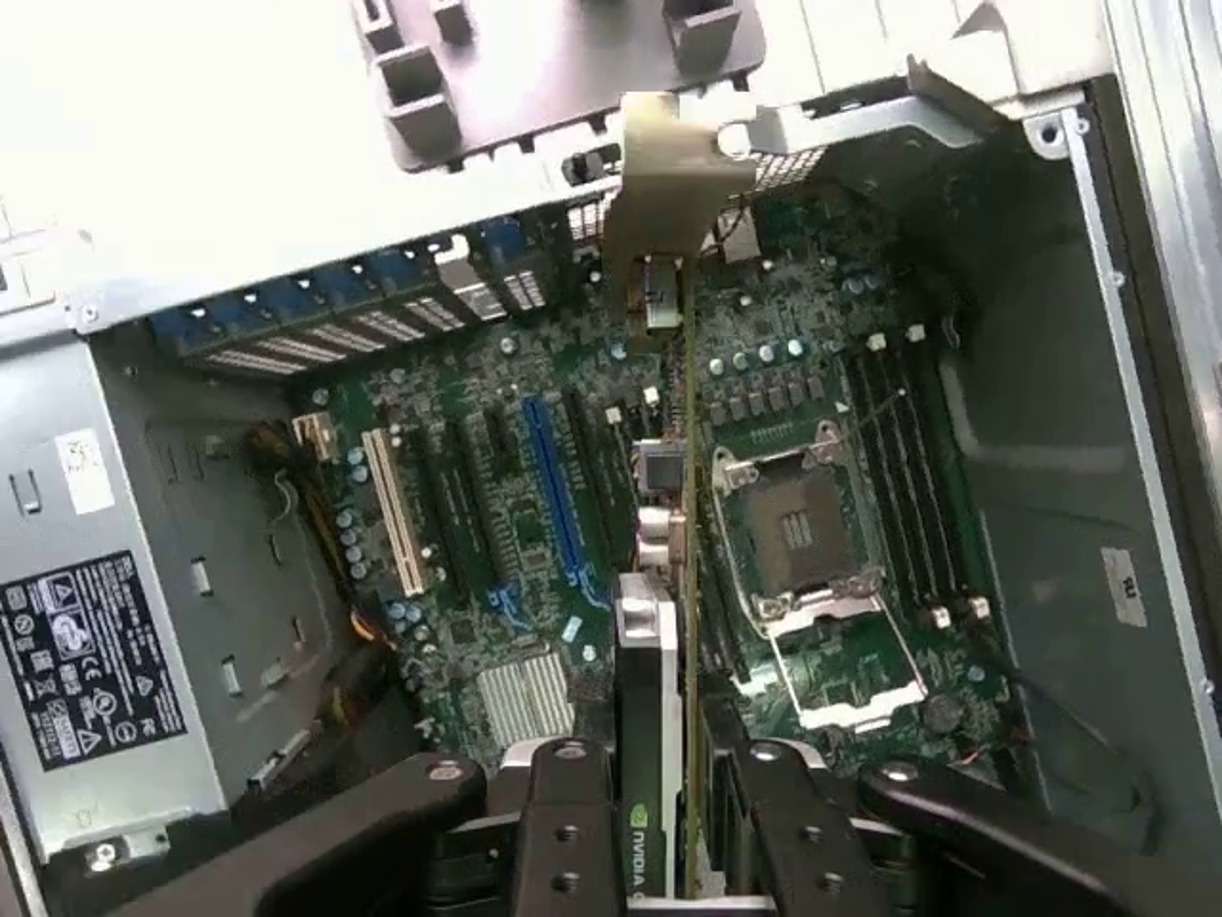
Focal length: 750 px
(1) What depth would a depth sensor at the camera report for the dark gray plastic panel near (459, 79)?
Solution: 395 millimeters.
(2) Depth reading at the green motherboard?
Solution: 388 millimeters.
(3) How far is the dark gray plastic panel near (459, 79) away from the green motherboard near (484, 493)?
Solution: 220 millimeters.
